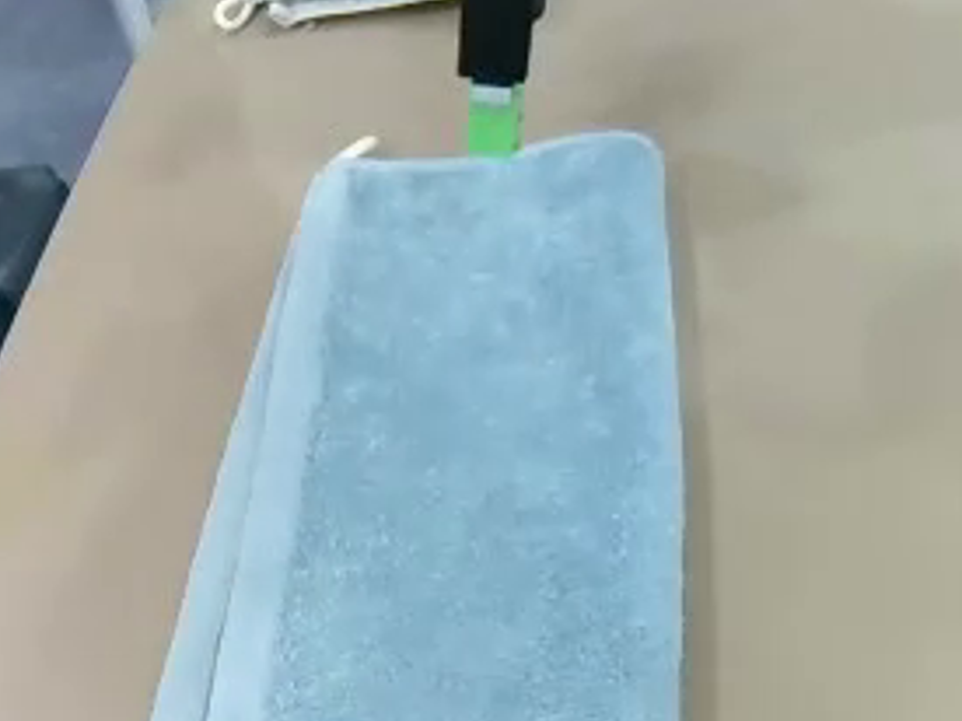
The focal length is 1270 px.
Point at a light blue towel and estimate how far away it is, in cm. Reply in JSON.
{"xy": [428, 631], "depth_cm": 43.3}
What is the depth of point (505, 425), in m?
0.490
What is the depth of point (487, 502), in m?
0.466
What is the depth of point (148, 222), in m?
0.596
